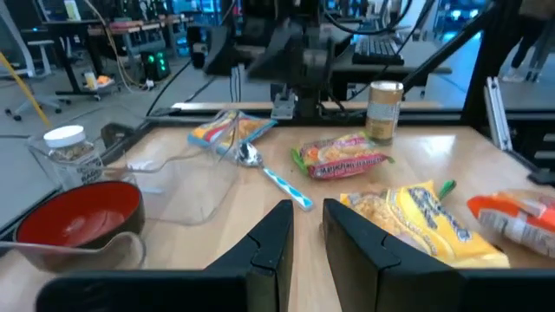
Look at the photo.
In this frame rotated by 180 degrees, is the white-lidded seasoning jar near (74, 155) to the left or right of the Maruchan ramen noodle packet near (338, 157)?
Right
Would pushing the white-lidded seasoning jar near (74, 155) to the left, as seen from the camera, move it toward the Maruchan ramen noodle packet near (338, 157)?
No
